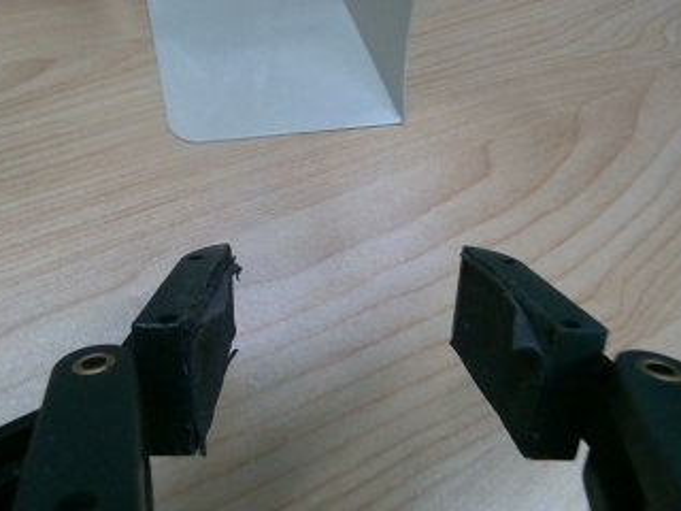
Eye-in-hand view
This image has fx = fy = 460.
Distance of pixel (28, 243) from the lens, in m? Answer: 0.120 m from the camera.
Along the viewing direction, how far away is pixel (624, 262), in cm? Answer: Roughly 16.5 cm from the viewpoint.
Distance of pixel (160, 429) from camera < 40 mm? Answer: No
